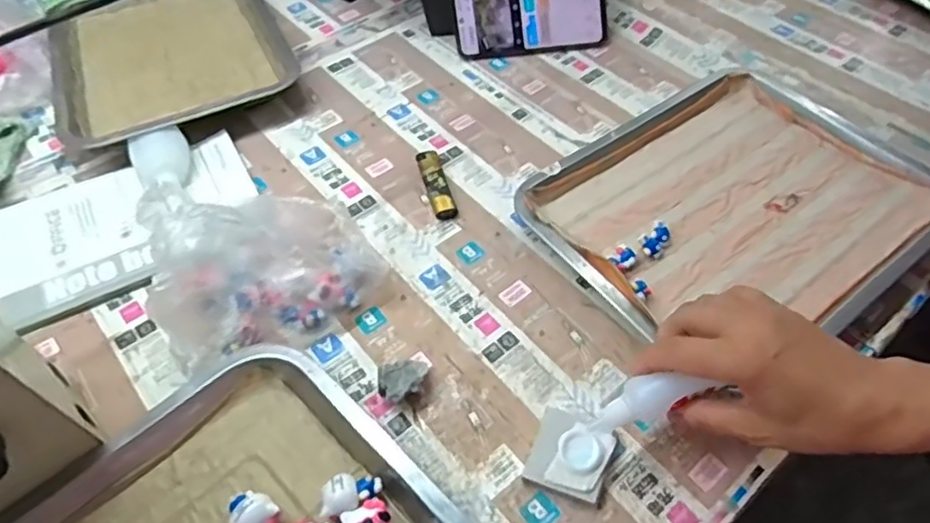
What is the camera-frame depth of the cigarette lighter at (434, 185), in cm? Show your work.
Opposite edges: (425, 151), (447, 220)
True size parallel to the image plane ≈ 6.5 cm
Size in the image = √((447 - 425)² + (220 - 151)²) = 72 px
Focal length ≈ 630 px
Depth = focal length × true size / size in the image = 630 × 6.5 / 72 = 56.9 cm
